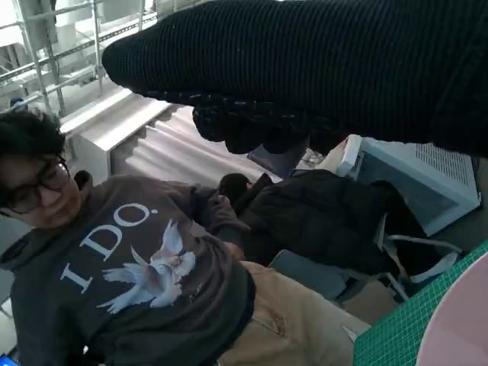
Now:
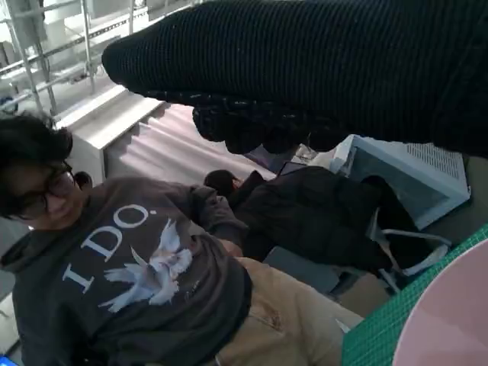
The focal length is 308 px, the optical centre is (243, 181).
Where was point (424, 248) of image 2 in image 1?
[433, 255]
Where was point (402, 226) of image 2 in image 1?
[410, 232]
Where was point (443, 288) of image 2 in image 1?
[469, 286]
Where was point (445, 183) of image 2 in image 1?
[455, 189]
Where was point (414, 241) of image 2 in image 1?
[422, 247]
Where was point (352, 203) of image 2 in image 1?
[360, 208]
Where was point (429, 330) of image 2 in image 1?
[454, 330]
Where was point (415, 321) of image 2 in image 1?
[439, 320]
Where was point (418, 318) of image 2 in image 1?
[443, 317]
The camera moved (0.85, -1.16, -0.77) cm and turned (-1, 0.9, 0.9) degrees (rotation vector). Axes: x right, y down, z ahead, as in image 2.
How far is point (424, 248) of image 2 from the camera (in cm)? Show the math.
In image 1: (433, 255)
Lens distortion: small
Corrected for the turn = (433, 255) rotated by (1, -0.9, -0.9) degrees = (427, 246)
Parallax in x = 427 - 424 = 3 px, too small to triangulate
Depth by eye ≈ 145.4 cm
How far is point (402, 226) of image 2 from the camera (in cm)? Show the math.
In image 1: (410, 232)
Lens distortion: small
Corrected for the turn = (410, 232) rotated by (1, -0.9, -0.9) degrees = (404, 224)
Parallax in x = 404 - 402 = 2 px, too small to triangulate
Depth by eye ≈ 151.2 cm
